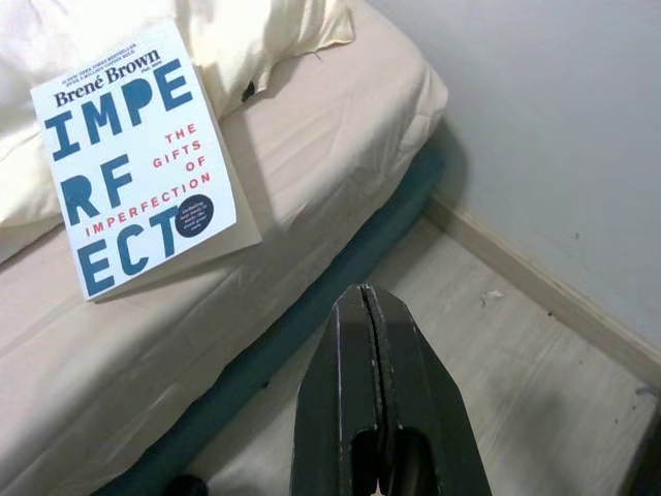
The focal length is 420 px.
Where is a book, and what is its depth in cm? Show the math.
Location: (150, 191)
Edges: (56, 189), (218, 128)
Span in pixels = sqrt((218 - 56)^2 + (189 - 128)^2) = 173 px
Physical span: about 13.7 cm
Distance = focal length * physical span / span in pixels = 420 * 13.7 / 173 = 33.3 cm
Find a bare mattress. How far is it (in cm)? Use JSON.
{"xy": [99, 377], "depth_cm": 30.7}
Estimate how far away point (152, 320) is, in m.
0.32
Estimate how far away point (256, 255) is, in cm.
36.1
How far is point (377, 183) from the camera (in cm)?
46.4
